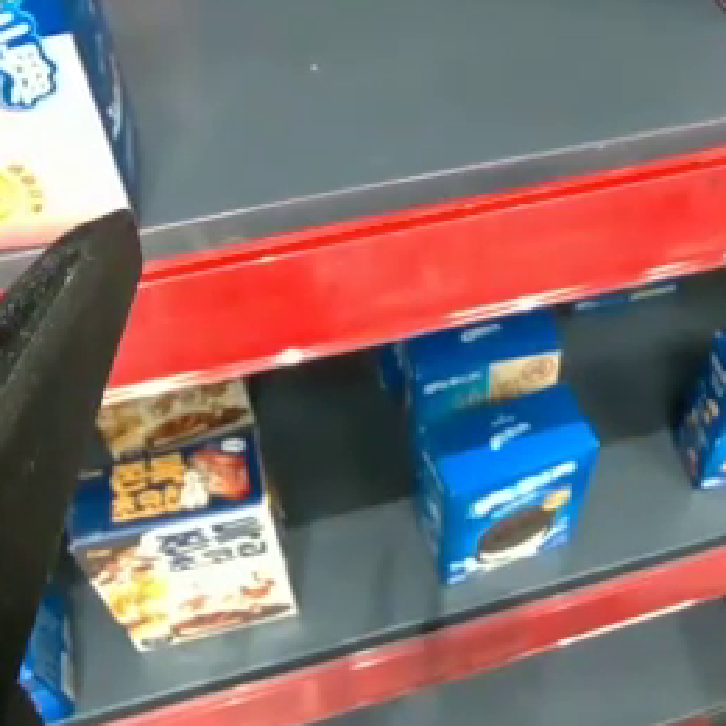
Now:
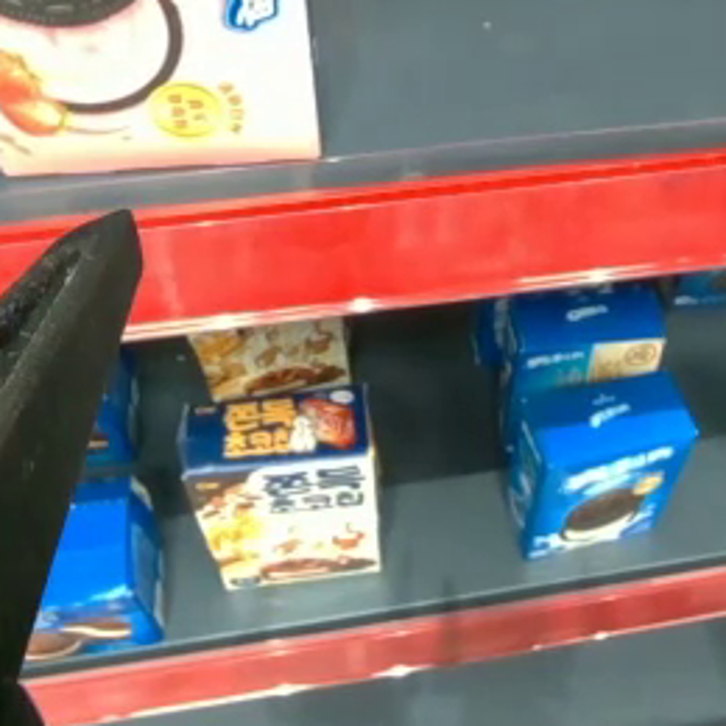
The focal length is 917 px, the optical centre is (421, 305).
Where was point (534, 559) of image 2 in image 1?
[453, 585]
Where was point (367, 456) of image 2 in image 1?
[262, 505]
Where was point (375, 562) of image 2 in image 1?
[290, 606]
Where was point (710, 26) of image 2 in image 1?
[541, 53]
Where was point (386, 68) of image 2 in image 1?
[203, 125]
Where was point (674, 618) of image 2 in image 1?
[602, 625]
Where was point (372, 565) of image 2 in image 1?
[288, 609]
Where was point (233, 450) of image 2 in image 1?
[121, 514]
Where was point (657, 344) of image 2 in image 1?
[554, 357]
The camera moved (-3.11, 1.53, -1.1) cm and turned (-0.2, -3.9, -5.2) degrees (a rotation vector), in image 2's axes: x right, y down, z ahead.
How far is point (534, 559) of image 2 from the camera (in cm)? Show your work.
Same point in image 1: (453, 585)
Lens distortion: small
Corrected for the turn = (453, 585) rotated by (0.2, 3.9, 5.2) degrees = (490, 587)
Shift in x = 490 - 534 = -44 px
Pixels from centre = 490 - 421 = 69 px
Depth = (focal length * move right - pixels from centre * move ahead) / shift = (917 * (-3.11) - 69 * (-1.1)) / (-44) = (-2851.87 - (-75.9)) / (-44) = -2775.97 / (-44) = 63.1 cm
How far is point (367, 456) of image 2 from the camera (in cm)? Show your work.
Same point in image 1: (262, 505)
Lens distortion: small
Corrected for the turn = (262, 505) rotated by (0.2, 3.9, 5.2) degrees = (309, 487)
Shift in x = 309 - 367 = -58 px
Pixels from centre = 309 - 421 = -112 px
Depth = (focal length * move right - pixels from centre * move ahead) / shift = (917 * (-3.11) - (-112) * (-1.1)) / (-58) = (-2851.87 - 123.2) / (-58) = -2975.07 / (-58) = 51.3 cm
